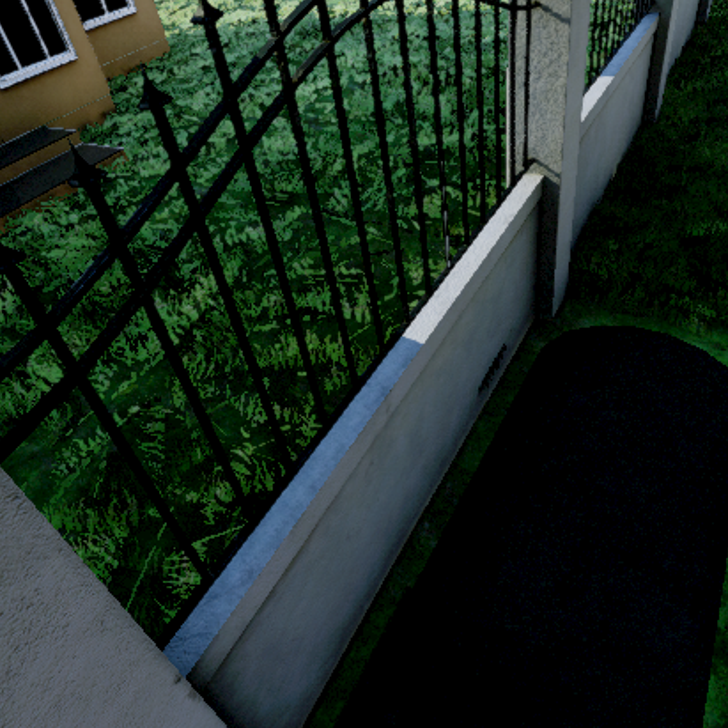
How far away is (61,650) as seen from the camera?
1202mm

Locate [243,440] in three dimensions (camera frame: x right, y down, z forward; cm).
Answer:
(-81, 48, 383)

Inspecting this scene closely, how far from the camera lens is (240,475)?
3360 millimetres

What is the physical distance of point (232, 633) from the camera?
6.42 feet

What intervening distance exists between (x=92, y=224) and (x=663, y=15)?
6.46m

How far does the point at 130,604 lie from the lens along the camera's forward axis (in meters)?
3.14

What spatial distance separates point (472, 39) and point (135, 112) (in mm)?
5877

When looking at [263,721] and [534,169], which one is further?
[534,169]

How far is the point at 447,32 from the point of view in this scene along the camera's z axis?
10321 millimetres

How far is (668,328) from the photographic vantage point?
4.18 m

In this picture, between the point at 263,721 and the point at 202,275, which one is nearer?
the point at 263,721

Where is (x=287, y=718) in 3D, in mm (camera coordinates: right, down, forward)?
(-329, 1448, 2562)

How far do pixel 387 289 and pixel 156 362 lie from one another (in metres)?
2.00

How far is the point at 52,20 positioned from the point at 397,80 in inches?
214

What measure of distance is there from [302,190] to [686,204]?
372 cm

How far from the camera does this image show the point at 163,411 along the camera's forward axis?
13.4 feet

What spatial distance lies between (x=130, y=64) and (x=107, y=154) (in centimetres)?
547

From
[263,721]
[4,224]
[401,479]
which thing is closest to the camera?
[263,721]

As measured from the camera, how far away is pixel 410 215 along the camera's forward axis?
5.30 metres

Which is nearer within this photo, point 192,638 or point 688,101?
point 192,638

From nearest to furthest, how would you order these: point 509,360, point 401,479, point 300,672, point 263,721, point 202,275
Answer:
point 263,721
point 300,672
point 401,479
point 509,360
point 202,275

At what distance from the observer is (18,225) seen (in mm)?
6629

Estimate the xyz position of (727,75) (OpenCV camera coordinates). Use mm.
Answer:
(4560, -3667, 6998)
